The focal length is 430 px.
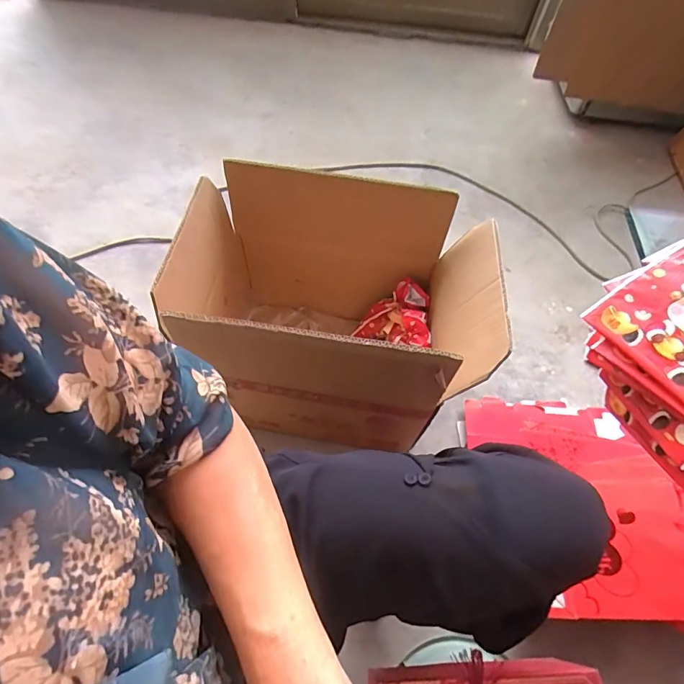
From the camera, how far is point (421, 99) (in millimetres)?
1324

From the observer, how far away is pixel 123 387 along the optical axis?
231mm

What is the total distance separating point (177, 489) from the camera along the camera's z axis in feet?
0.901

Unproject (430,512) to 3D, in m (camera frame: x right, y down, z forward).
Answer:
(0.068, 0.131, 0.331)

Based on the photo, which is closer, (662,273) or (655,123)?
(662,273)

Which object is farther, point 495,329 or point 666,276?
point 495,329

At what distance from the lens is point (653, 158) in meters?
1.251

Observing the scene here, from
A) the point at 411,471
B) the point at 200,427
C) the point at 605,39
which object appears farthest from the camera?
the point at 605,39

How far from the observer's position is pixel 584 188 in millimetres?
1189

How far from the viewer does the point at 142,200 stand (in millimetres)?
1118

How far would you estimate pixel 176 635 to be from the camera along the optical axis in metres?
0.256

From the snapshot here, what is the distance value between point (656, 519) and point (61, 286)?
81.6 centimetres

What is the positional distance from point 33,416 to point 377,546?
0.824 feet

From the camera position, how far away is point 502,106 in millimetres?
1309

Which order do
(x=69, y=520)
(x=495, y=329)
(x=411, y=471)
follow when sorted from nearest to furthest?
(x=69, y=520) < (x=411, y=471) < (x=495, y=329)

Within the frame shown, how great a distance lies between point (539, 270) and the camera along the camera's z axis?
1.045 meters

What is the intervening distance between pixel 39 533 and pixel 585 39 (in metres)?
1.558

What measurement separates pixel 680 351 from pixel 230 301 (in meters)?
0.693

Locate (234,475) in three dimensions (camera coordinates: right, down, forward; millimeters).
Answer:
(-72, 89, 287)

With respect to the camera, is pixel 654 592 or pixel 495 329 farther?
pixel 654 592

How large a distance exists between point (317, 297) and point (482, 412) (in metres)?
0.406

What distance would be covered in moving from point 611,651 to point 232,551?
27.80 inches

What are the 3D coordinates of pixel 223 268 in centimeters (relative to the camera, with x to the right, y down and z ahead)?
(-21.8, -13.5, 79.1)
